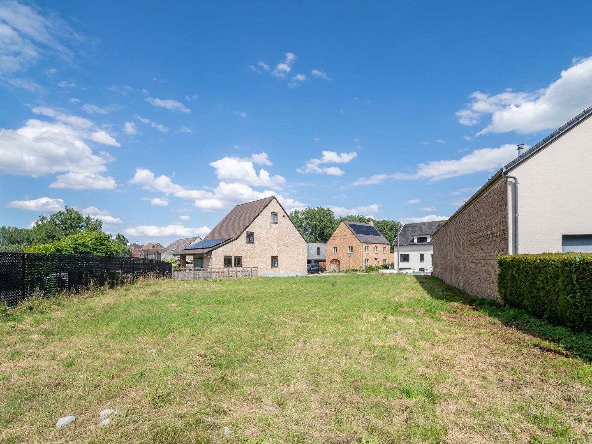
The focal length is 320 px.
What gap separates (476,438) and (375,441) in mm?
957

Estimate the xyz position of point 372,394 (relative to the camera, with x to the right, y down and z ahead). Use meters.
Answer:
(0.96, 2.17, 3.99)

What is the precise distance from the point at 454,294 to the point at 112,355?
13.9 metres

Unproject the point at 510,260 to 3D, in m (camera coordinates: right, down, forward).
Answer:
(6.21, 1.11, 9.26)

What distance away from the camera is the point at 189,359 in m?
5.36

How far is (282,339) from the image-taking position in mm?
6671

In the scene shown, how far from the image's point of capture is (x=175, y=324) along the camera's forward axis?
26.2ft

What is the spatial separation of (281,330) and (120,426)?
445 cm

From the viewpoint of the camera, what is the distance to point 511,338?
6517 mm

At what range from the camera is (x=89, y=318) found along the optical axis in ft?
28.6

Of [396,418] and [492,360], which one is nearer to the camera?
[396,418]

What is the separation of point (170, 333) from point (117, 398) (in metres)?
3.35

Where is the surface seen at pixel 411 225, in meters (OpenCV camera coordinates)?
(17.75, 0.65, 49.05)

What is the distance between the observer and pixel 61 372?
15.9 ft

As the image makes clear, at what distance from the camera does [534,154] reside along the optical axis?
9.86 metres

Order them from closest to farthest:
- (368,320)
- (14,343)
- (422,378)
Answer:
1. (422,378)
2. (14,343)
3. (368,320)

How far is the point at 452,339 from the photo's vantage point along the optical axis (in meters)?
6.56

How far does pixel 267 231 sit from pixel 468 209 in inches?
892

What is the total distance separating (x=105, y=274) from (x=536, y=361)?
16746 mm

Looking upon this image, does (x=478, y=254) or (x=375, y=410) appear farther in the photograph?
(x=478, y=254)

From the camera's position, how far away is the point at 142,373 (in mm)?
4741

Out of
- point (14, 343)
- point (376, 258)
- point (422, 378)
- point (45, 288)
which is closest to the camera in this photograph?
point (422, 378)

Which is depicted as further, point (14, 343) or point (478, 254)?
point (478, 254)
